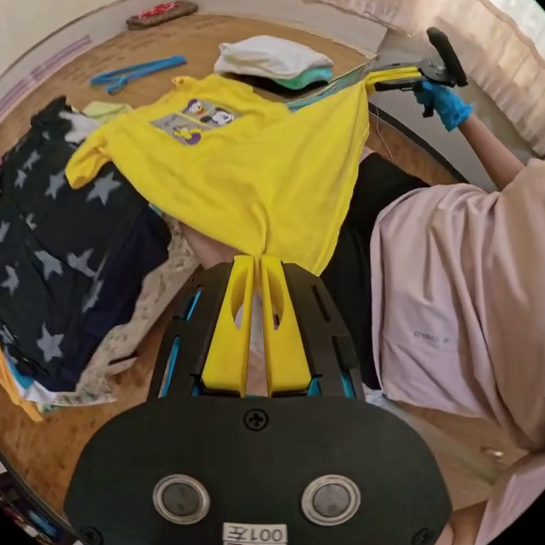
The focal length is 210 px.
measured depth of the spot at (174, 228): 0.48 meters
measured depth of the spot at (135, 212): 0.34 meters
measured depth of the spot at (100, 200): 0.33 meters
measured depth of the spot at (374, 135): 1.41 meters
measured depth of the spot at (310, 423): 0.05 meters
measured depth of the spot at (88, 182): 0.33 meters
